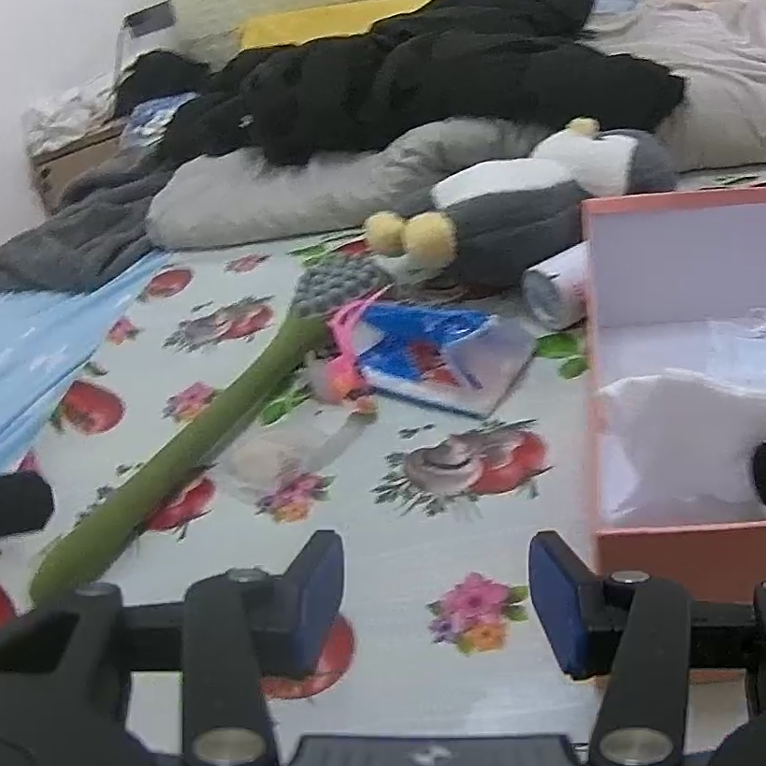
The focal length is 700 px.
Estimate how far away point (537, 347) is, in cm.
58.5
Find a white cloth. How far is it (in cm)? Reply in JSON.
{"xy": [696, 411], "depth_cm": 34.0}
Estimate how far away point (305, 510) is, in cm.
47.9
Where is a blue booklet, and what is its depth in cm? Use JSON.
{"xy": [443, 360], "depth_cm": 54.7}
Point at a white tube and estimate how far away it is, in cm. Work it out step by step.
Position in the image: (556, 290)
Opposite edges: (547, 259), (579, 322)
Size in pixels = √((579 - 547)² + (322 - 259)²) = 71 px
Actual size ≈ 5.9 cm
Distance = focal length · actual size / size in pixels = 700 · 5.9 / 71 = 58.2 cm
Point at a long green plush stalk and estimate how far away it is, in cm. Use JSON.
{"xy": [200, 449], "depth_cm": 53.4}
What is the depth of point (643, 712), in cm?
6.8
